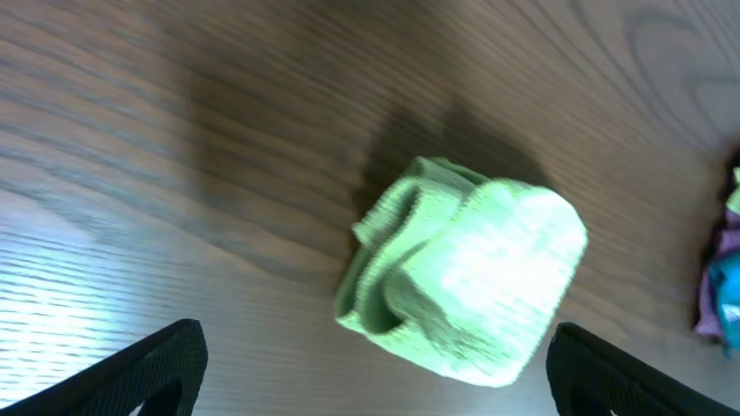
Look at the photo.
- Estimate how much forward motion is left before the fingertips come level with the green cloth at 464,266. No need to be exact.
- 10 cm
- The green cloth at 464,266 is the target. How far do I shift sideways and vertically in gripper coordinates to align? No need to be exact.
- right by 5 cm / down by 4 cm
